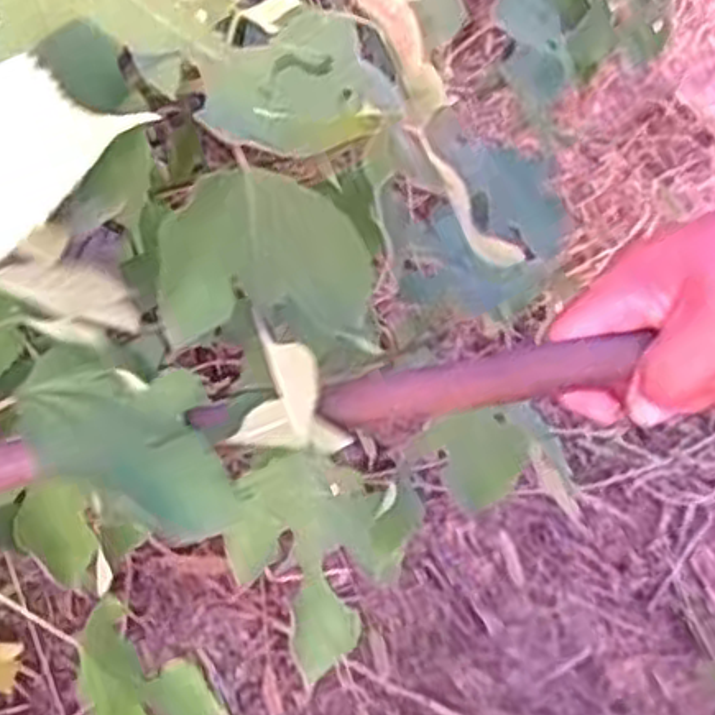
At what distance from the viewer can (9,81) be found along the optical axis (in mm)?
296

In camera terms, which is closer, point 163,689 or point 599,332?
point 599,332

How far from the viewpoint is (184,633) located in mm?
1108

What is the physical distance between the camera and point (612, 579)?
1.291m

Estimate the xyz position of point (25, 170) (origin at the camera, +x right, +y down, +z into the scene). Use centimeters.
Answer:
(-9.9, -5.6, 29.1)

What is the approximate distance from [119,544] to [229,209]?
321 millimetres

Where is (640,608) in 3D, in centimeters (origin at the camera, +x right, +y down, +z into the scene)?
(31.3, 28.8, 127.2)

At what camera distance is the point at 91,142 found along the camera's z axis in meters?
0.288

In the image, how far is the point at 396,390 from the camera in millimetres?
460

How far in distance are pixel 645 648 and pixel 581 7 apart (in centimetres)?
71.3

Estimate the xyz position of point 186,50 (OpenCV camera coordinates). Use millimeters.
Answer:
(-71, -128, 415)

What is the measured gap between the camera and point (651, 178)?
5.254 ft

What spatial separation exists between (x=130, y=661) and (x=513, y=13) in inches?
23.98

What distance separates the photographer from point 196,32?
41.6 cm

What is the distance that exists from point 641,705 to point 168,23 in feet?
3.286

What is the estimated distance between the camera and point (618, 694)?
1.198m

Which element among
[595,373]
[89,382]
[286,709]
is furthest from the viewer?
[286,709]

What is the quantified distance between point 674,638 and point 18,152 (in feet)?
3.697

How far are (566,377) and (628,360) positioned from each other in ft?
0.086

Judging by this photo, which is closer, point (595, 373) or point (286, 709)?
point (595, 373)

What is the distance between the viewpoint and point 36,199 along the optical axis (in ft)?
0.947

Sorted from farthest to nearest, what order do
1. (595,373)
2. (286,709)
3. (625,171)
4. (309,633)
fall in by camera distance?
(625,171) → (286,709) → (309,633) → (595,373)

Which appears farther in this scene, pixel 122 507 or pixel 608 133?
pixel 608 133
